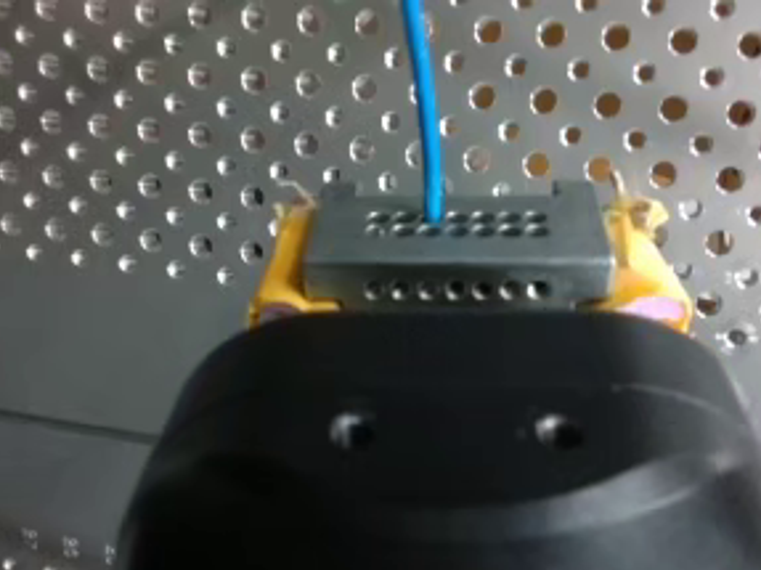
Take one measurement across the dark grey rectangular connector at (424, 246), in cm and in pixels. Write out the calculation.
Actual size ≈ 4.7 cm
Edge pixels: (305, 248), (610, 244)
Apparent size = √((610 − 305)² + (248 − 244)²) = 305 px
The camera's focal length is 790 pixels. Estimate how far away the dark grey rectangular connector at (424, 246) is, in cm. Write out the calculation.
Depth = focal length × actual size / apparent size = 790 × 4.7 / 305 = 12.2 cm
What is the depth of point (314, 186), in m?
0.28
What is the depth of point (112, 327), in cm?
31.0
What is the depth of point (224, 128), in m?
0.28
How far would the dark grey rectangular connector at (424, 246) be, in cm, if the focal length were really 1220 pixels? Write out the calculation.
Depth = focal length × actual size / apparent size = 1220 × 4.7 / 305 = 18.8 cm
